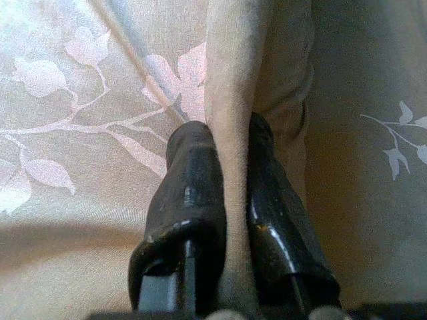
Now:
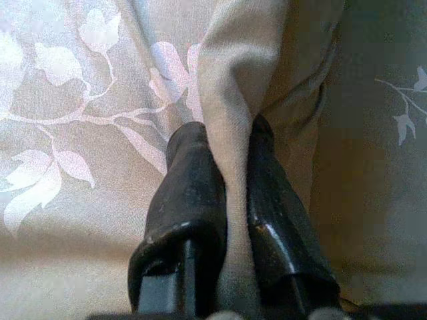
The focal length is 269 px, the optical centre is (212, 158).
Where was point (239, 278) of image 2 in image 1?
moved
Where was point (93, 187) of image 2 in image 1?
moved
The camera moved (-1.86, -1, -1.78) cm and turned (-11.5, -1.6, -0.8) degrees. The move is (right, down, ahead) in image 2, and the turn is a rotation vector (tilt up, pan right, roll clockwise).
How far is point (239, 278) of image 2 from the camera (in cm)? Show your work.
Same point in image 1: it moved, so can't triangulate
Depth ≈ 5.6 cm
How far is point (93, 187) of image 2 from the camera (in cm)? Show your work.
Same point in image 1: it moved, so can't triangulate
Depth ≈ 9.6 cm
